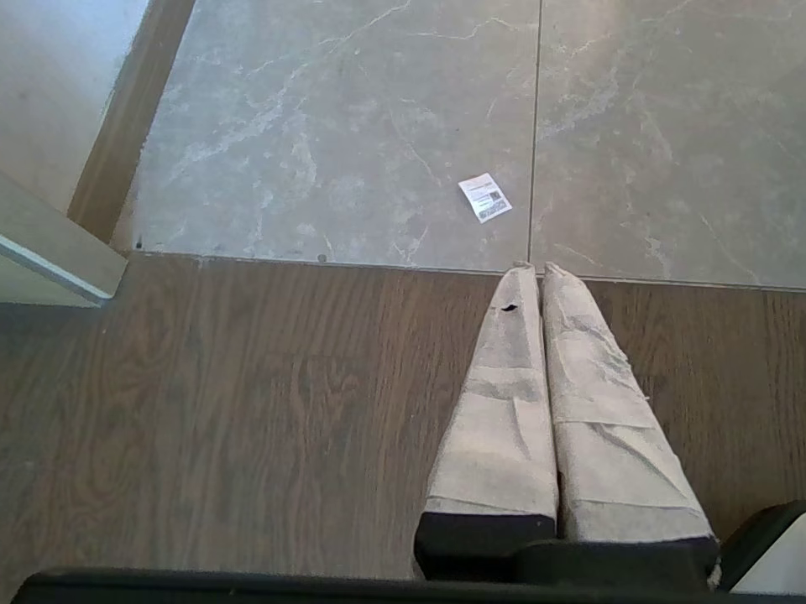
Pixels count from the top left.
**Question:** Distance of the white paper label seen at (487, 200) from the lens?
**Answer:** 0.781 metres

